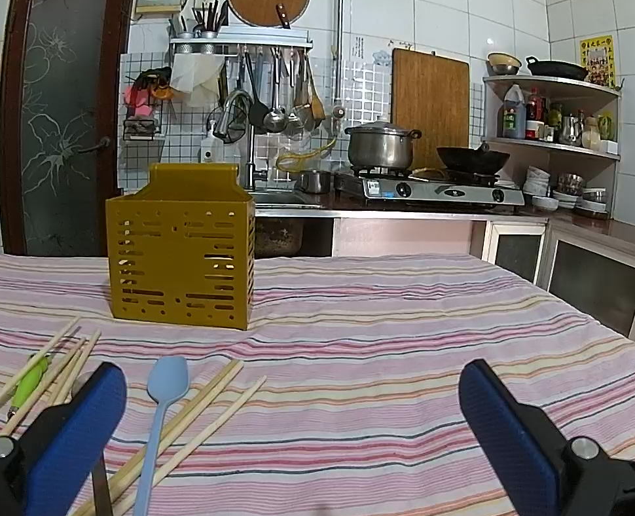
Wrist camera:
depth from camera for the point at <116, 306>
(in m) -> approx. 0.40 meters
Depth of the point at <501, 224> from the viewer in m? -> approx. 1.40 meters
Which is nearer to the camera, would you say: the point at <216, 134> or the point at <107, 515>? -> the point at <107, 515>
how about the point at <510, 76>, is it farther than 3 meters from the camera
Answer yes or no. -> no
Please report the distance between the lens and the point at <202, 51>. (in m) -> approx. 1.44 meters
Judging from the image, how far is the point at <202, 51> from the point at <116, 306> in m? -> approx. 1.39 meters
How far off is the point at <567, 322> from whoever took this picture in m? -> approx. 0.41 meters
